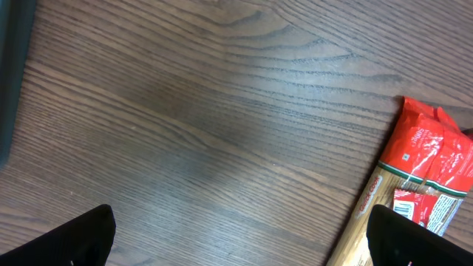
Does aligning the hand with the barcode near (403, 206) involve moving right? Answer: Yep
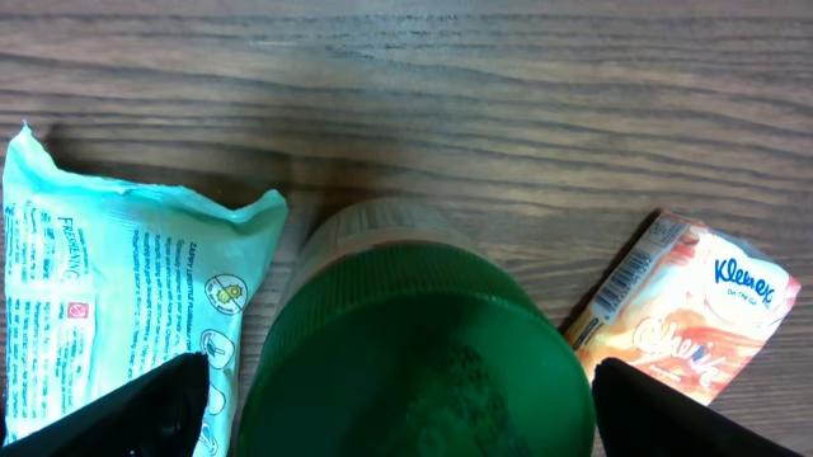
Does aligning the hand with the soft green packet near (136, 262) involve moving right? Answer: Nope
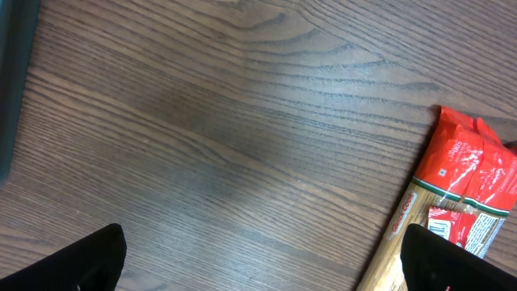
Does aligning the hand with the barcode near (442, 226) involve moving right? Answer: Yep
